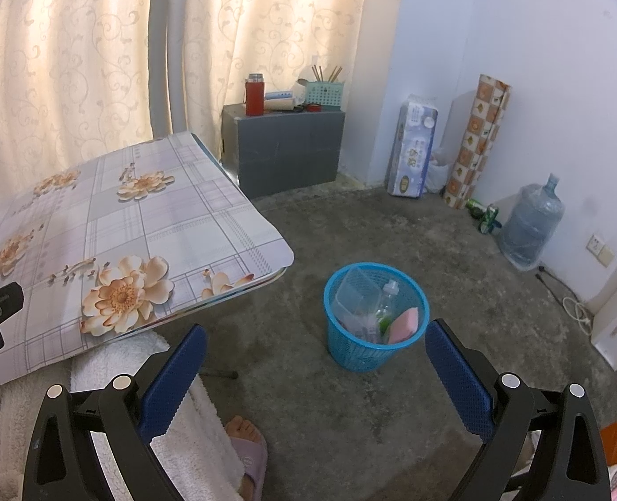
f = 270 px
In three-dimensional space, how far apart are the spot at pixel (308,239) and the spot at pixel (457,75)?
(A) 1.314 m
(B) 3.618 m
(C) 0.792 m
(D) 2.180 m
A
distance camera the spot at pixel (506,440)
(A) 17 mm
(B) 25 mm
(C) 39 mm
C
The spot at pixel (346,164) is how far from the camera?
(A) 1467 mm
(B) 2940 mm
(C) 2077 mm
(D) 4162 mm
A
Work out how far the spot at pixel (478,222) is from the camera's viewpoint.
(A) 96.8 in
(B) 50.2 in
B
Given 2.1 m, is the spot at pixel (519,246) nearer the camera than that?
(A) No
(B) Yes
B
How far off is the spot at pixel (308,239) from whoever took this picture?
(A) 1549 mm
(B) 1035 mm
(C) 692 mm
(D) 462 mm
B
